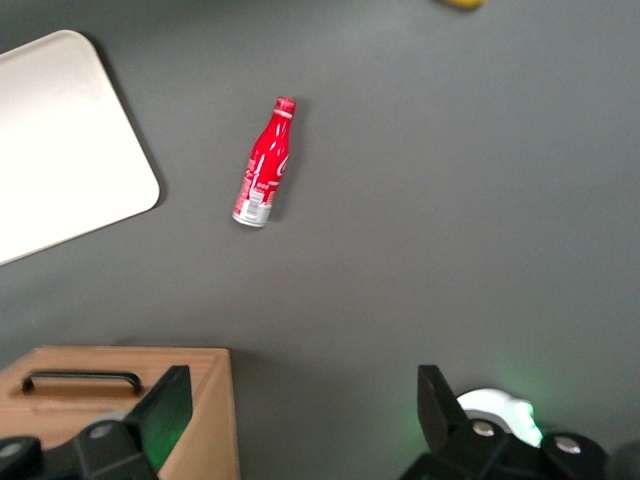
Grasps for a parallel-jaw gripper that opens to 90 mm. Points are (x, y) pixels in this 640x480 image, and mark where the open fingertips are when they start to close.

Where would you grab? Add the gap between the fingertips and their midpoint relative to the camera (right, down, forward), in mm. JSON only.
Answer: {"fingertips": [[245, 153], [291, 170]], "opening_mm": 73, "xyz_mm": [-84, -118, 577]}

